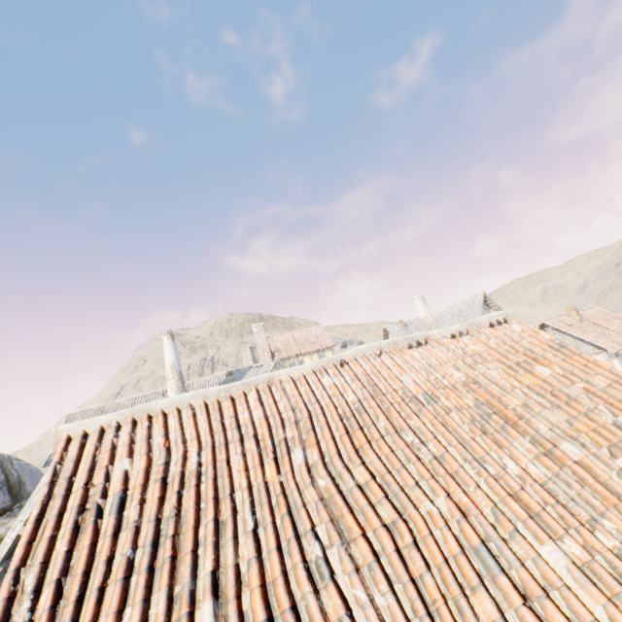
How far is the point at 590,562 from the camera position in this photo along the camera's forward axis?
8.62ft

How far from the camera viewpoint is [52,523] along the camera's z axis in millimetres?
3064

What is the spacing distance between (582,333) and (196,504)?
2567 cm

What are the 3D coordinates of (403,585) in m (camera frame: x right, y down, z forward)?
(0.76, 2.25, 2.55)

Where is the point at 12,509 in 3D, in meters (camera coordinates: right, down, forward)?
(-12.96, 8.62, 13.48)

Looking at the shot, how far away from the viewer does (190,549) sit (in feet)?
9.22

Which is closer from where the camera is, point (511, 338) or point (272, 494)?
point (272, 494)

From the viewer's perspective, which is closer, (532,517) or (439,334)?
(532,517)

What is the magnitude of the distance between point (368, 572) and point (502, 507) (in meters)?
1.51

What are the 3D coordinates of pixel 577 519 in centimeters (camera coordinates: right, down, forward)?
(254, 199, 297)

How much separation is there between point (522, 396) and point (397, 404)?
1788 mm

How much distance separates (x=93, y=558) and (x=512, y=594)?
3.59 meters

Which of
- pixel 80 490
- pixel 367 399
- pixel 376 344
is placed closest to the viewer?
pixel 80 490

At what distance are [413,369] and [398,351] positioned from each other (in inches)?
23.0

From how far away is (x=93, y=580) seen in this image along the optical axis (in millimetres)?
2664

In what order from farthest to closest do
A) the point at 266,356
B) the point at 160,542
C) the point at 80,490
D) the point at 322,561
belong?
1. the point at 266,356
2. the point at 80,490
3. the point at 160,542
4. the point at 322,561

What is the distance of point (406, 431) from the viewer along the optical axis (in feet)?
12.8

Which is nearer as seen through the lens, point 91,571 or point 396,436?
point 91,571

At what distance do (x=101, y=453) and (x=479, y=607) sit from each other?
4.16 m

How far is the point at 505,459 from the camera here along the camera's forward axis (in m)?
3.49

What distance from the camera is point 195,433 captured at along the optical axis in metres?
3.95

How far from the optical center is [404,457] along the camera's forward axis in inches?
142

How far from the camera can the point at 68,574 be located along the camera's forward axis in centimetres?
272
